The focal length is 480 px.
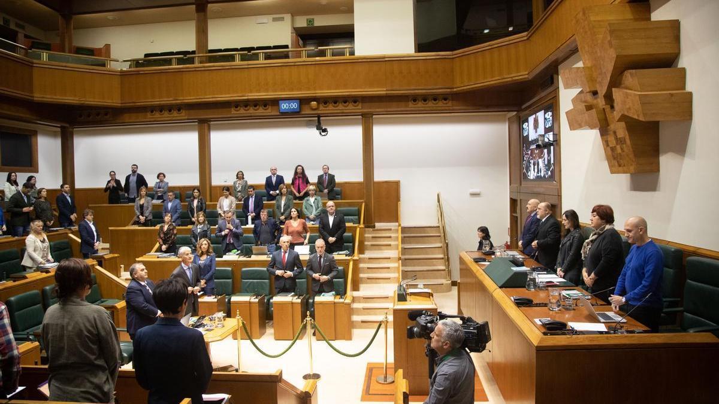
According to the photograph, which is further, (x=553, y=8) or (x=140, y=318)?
(x=553, y=8)

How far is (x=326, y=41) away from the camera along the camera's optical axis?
13.6 metres

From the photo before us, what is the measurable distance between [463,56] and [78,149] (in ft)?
31.6

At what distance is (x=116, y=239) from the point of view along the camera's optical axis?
9250mm

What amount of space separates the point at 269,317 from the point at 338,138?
5.45 metres

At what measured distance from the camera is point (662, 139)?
4.36 metres

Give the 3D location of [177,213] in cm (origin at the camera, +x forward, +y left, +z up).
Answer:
(924, 351, -22)

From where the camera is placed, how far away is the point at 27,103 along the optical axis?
9.73 m

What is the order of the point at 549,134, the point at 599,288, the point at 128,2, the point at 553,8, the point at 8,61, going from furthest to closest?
the point at 128,2
the point at 8,61
the point at 549,134
the point at 553,8
the point at 599,288

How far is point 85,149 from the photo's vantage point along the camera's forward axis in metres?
12.0

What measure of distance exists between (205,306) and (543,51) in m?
5.93

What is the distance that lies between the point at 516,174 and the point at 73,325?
875 cm

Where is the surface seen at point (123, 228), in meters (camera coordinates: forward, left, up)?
(9.23, 4.54, -0.52)

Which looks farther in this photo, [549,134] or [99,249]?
[99,249]

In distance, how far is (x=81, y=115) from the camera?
10758 millimetres

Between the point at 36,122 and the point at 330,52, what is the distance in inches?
258

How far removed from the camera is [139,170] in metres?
12.1

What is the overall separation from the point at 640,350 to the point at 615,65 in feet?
8.30

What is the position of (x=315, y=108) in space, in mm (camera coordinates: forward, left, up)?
(9914, 910, 1932)

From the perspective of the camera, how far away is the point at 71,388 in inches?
89.6

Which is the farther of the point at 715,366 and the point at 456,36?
the point at 456,36

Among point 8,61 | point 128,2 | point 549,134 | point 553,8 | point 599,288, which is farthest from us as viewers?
point 128,2

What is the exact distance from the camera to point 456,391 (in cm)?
246
